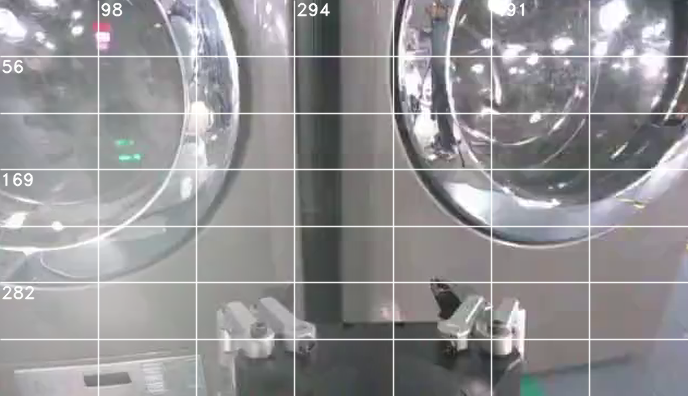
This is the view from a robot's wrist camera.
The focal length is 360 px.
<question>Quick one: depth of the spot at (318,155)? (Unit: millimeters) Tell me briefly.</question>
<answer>Somewhere near 646 millimeters.</answer>
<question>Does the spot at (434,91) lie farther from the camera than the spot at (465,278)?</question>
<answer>no</answer>
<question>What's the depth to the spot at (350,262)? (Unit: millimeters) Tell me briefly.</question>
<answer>Around 649 millimeters.</answer>
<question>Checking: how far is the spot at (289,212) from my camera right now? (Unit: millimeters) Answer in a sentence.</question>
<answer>The spot at (289,212) sits about 647 millimeters away.</answer>
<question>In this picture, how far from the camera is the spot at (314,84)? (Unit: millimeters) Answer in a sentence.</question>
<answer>I'd estimate 597 millimeters.</answer>
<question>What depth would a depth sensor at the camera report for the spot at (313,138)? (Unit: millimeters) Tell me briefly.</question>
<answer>Estimated at 636 millimeters.</answer>
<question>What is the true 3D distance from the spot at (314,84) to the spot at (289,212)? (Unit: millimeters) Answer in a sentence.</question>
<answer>I get 222 millimeters.</answer>
